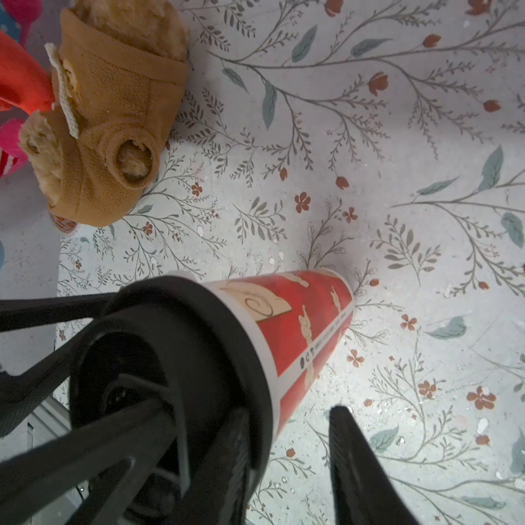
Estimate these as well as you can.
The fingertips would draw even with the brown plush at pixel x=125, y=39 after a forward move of 9.3 in.
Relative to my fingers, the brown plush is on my left.
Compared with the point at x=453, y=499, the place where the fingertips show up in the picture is higher.
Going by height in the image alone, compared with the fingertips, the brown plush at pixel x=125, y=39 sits higher.
